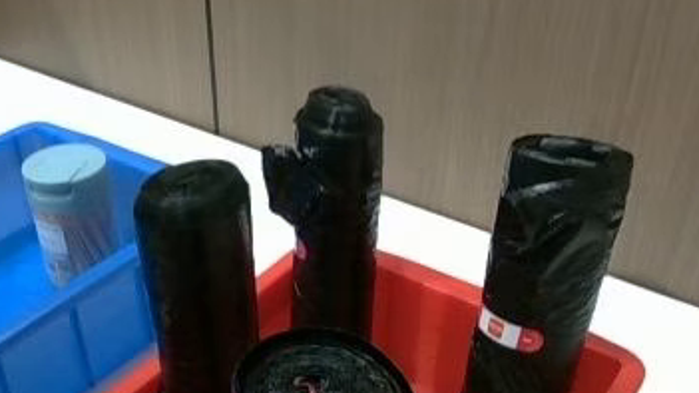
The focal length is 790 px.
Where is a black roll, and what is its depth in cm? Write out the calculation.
Location: (560, 208)
Opposite edges: (480, 311), (585, 333)
Size in the image = sqrt((585 - 480)**2 + (333 - 311)**2) = 107 px
Real size ~ 4.2 cm
Distance = focal length * real size / size in the image = 790 * 4.2 / 107 = 31.0 cm
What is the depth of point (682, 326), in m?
0.472
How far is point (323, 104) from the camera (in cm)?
34.1
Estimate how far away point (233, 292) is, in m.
0.287
